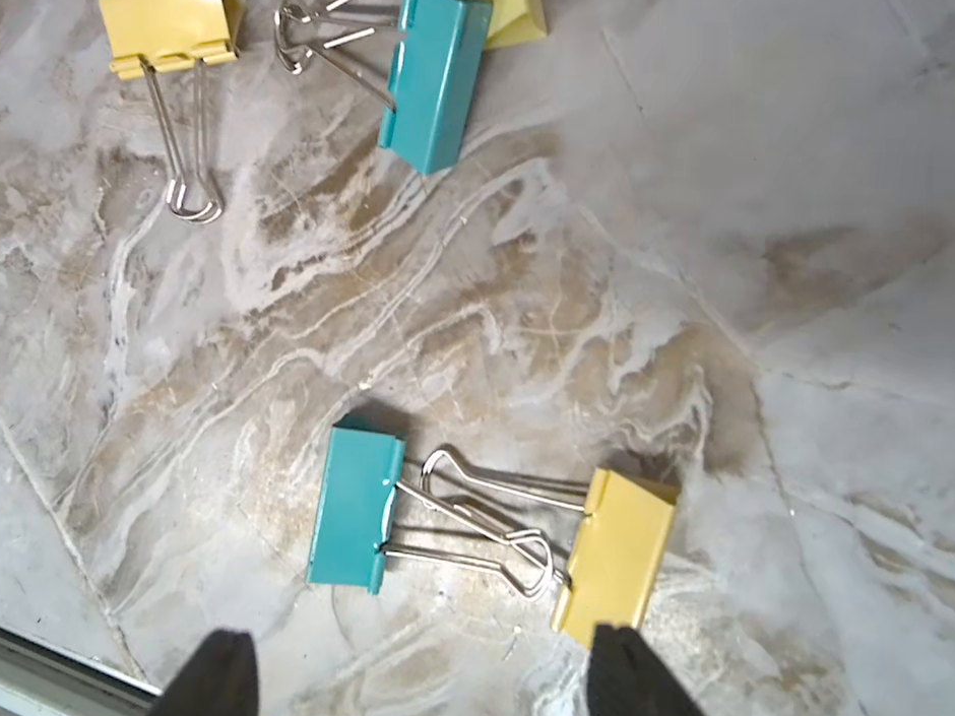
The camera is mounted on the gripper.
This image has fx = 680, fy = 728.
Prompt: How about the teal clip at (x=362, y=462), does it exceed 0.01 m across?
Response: yes

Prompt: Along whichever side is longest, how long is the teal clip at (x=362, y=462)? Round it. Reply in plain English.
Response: I'd put the teal clip at (x=362, y=462) at 0.05 m.

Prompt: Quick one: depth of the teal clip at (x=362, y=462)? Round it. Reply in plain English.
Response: I'd say 0.23 m.

